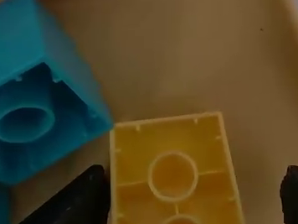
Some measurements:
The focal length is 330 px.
The gripper is lined up with the yellow brick at column 174, row 173 once it moves 0.005 metres to the left and 0.008 metres up.
